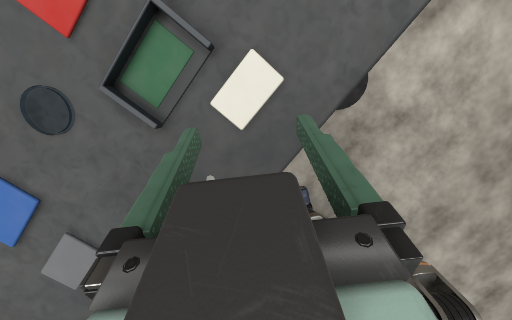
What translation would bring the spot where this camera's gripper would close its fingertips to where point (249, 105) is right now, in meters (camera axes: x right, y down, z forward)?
(-0.004, -0.065, 0.162)

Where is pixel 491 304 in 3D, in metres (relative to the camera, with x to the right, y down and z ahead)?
(2.008, 1.232, 1.696)

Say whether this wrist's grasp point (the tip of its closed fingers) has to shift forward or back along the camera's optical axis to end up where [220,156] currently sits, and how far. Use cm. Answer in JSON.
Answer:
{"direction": "forward", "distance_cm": 19.3}

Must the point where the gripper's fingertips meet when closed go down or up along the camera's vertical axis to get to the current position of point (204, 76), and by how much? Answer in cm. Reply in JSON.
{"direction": "up", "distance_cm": 11.1}

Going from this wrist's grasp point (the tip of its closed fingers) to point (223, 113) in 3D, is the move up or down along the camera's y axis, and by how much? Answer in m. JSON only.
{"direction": "up", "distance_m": 0.053}

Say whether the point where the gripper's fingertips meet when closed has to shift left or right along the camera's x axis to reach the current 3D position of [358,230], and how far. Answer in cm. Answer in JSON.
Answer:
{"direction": "right", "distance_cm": 3.7}

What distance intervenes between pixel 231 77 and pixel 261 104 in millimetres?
64

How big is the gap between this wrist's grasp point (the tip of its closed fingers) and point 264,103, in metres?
0.18

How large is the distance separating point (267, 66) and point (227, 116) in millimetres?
101

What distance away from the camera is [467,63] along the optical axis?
1.18 m

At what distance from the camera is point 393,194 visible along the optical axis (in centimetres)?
140.2

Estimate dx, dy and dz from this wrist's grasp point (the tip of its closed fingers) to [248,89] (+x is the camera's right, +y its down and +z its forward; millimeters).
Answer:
(-5, -89, 156)

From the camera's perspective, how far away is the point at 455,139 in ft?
4.28

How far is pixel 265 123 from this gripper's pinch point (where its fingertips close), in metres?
0.18

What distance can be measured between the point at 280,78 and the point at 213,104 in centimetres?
11.6

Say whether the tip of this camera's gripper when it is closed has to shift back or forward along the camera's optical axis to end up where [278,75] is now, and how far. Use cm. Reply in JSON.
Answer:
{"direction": "forward", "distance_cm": 15.1}

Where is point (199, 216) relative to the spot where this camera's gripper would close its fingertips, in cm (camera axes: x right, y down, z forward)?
(-0.5, 3.7, -12.5)

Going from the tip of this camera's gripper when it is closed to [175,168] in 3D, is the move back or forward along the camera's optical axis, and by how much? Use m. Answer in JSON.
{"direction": "back", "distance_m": 0.051}

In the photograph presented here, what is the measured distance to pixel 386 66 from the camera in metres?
1.18

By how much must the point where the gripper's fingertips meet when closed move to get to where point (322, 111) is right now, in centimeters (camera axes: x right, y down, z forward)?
(12.1, -5.8, 17.5)
